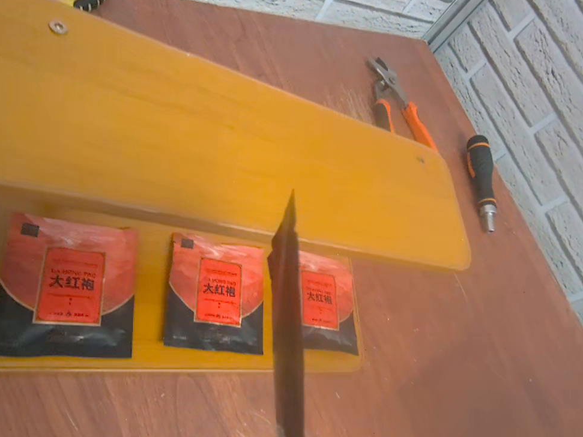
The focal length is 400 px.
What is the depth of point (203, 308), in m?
0.31
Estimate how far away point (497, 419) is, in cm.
45.2
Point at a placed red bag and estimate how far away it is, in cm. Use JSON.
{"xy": [63, 297], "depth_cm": 26.4}
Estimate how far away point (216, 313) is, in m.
0.32
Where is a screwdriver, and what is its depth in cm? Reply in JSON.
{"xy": [480, 162], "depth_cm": 61.1}
